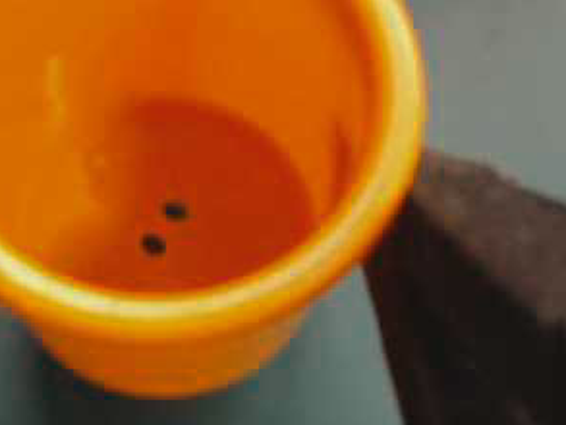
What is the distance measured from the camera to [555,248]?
4.10 inches

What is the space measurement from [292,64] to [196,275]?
3.6 cm

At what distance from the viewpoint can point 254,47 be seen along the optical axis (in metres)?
0.154

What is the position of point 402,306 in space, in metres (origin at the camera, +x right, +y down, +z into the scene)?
(0.013, 0.010, 0.136)

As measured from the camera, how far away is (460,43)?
208mm

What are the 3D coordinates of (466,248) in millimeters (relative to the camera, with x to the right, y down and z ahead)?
(16, 3, 108)

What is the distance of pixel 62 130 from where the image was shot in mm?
159

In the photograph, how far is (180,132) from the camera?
0.546 ft

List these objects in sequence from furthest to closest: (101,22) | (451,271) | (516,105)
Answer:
1. (516,105)
2. (101,22)
3. (451,271)

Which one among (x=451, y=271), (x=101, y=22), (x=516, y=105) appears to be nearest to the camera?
(x=451, y=271)

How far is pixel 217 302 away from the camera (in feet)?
0.371

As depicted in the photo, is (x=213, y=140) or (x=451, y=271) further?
(x=213, y=140)

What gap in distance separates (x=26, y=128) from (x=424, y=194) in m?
0.054

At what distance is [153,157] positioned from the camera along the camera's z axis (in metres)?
0.168

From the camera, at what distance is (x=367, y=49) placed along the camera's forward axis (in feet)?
0.429

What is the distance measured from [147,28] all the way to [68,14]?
1.1 cm

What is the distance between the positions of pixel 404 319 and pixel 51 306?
0.042 meters

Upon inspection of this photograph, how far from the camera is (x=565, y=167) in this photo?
7.89 inches

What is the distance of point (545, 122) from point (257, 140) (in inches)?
2.38

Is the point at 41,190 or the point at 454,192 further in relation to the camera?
the point at 41,190

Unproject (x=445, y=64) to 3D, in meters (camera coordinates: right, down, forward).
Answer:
(0.027, -0.024, 0.206)

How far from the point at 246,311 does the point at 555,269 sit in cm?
2.9

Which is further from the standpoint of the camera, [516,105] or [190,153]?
[516,105]
